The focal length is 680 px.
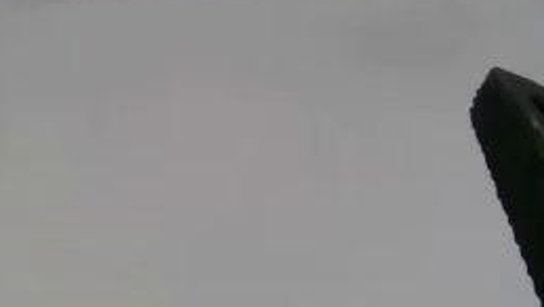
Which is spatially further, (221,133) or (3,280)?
(221,133)

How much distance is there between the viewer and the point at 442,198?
337 mm

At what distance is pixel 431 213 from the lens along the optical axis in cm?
33.0

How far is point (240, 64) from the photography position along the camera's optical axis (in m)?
0.40

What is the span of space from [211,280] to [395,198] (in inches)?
3.87

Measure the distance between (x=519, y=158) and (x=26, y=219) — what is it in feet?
0.82

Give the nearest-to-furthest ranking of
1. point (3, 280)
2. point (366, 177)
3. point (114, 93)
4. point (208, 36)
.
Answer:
1. point (3, 280)
2. point (366, 177)
3. point (114, 93)
4. point (208, 36)

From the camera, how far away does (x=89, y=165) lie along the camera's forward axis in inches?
13.23

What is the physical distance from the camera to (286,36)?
0.42 metres

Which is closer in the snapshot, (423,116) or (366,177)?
(366,177)

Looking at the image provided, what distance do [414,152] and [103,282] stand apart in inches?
6.61

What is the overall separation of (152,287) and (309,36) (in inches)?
7.94

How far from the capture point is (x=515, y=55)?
42.1 centimetres

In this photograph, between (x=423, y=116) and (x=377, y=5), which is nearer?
(x=423, y=116)

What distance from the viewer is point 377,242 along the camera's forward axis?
1.034 feet

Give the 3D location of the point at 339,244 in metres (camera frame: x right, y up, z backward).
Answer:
(0.028, -0.040, -0.312)

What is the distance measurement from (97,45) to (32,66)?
0.139 feet

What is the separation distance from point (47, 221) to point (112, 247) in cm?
3.6

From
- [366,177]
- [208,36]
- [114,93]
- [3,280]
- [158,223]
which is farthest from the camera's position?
[208,36]

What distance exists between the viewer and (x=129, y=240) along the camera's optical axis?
30.5 cm

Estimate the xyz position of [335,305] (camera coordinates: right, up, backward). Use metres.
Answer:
(0.024, -0.062, -0.290)

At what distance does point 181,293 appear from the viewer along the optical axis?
0.945ft

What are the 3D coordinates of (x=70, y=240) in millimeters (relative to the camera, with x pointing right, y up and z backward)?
(-92, -40, -302)
